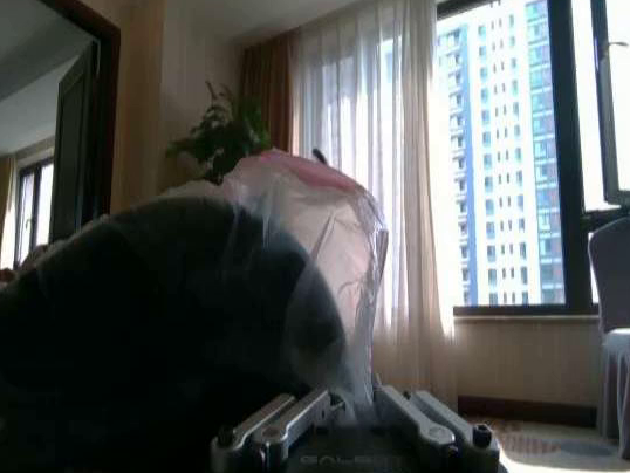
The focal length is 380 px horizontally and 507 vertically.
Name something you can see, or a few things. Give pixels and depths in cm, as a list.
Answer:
- bin [120,322]: 18.8 cm

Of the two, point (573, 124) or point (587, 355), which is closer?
point (587, 355)

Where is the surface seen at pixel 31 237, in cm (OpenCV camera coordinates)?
(-408.3, 0.9, 549.4)

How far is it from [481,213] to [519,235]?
268 millimetres

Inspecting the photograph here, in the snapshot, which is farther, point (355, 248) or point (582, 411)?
point (582, 411)

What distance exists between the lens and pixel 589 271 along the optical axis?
2.334 m

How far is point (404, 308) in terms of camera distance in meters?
2.626

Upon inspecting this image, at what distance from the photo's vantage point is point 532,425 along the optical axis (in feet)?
7.033

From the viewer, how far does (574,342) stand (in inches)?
86.67

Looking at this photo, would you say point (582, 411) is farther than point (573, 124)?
No

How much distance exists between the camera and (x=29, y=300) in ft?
0.582

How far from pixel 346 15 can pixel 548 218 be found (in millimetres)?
1945

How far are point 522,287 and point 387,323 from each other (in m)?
0.921

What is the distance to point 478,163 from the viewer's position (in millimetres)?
2734

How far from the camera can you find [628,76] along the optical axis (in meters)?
2.287

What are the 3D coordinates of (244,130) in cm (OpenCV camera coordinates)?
(-46.9, -52.5, 255.7)

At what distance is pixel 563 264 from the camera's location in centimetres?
240.9

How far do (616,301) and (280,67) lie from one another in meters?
2.724
